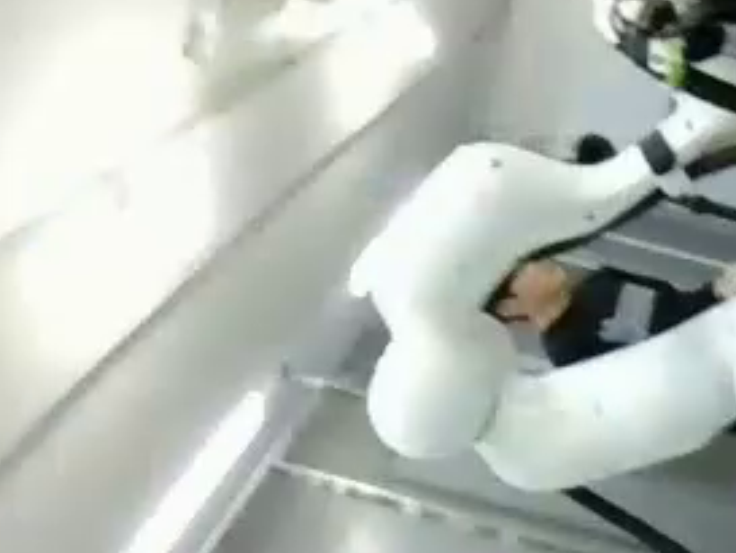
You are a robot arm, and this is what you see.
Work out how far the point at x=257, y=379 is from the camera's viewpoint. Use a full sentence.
The z-distance from the camera to the point at x=257, y=379 is 3.67 metres.

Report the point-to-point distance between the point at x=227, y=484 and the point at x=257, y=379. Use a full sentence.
From the point at x=227, y=484 to the point at x=257, y=379 it is 0.43 metres.

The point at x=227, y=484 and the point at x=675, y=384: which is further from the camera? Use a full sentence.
Comparing the point at x=227, y=484 with the point at x=675, y=384, the object at greater depth is the point at x=227, y=484.

